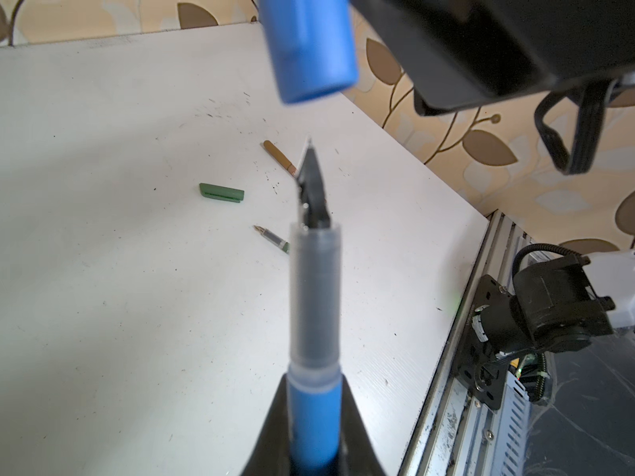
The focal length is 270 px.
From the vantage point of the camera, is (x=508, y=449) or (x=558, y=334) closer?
(x=558, y=334)

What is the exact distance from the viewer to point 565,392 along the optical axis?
0.399 m

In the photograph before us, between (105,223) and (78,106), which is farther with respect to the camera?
(78,106)

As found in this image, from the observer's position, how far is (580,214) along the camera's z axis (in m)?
0.530

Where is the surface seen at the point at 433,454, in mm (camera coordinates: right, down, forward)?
(126, 220, 292)

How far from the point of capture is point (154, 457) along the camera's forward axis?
0.215m

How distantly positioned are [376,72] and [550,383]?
0.639 meters

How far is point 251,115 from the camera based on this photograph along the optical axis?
18.47 inches

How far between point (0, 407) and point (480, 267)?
60.7 centimetres

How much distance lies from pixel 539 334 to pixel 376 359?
0.194 m

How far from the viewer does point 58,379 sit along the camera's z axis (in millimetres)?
217

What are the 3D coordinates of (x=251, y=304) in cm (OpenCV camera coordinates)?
(-7.6, 7.1, 30.4)

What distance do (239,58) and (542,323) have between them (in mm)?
652

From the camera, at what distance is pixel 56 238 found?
26.7 cm

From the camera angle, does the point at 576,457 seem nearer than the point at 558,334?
No

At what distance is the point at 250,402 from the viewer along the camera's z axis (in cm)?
25.7

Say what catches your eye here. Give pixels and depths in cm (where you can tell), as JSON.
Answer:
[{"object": "blue cap", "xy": [307, 45]}, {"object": "tan pen", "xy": [279, 157], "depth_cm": 42.9}, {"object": "blue pen", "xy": [315, 329]}, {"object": "green cap", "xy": [222, 192], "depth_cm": 35.3}, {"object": "green pen", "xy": [273, 239], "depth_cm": 35.3}]

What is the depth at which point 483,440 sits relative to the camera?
0.318 m
